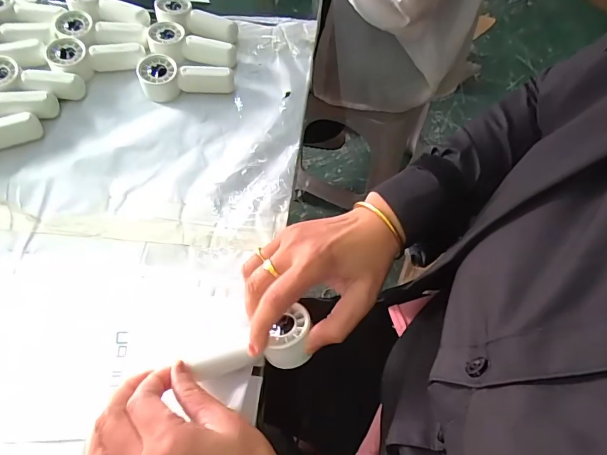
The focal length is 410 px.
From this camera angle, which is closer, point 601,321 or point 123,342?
point 601,321

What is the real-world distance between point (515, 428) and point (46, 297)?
0.39 metres

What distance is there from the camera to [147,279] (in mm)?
397

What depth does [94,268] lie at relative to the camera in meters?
0.40

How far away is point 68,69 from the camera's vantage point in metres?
0.49

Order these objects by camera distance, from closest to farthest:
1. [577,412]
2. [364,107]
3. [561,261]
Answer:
[577,412] < [561,261] < [364,107]

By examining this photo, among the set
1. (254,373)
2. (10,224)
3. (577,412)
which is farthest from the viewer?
(10,224)

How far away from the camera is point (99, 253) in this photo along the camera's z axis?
40.8 centimetres

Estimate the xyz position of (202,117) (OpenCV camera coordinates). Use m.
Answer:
(-0.122, -0.133, 0.494)

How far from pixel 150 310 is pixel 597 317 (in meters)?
0.34

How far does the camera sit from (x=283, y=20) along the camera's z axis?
1.915 feet

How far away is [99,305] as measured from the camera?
382 mm

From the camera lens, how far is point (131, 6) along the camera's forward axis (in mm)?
544

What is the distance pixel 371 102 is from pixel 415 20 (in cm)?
23.8

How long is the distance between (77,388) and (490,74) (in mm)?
1640

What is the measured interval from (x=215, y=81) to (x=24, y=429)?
1.311 ft

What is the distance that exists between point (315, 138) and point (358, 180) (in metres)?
0.25

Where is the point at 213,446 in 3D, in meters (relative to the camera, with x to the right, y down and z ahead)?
(-0.056, 0.136, 0.254)

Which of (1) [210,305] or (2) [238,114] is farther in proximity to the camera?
(2) [238,114]

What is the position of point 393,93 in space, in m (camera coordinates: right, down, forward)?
(0.172, -0.258, 0.787)

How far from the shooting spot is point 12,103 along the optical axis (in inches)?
18.05

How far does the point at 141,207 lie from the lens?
17.06 inches

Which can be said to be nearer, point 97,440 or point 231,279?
point 97,440
